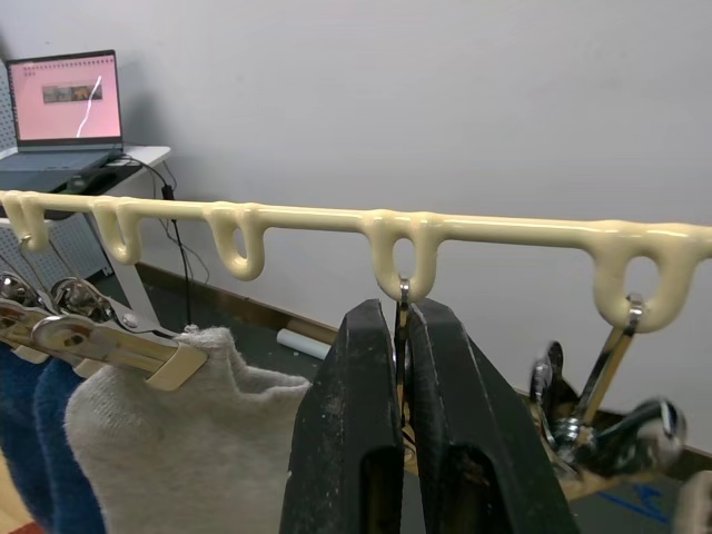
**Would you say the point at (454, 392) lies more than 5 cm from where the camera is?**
Yes.

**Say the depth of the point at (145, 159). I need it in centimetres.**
Approx. 94.4 cm.

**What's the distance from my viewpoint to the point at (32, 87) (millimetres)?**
Approx. 1028 mm.

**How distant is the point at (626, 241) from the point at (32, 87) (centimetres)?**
Approx. 132.2 cm.

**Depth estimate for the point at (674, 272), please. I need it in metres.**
Approx. 0.081 m.

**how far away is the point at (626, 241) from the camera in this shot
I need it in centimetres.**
Approx. 8.0 cm.

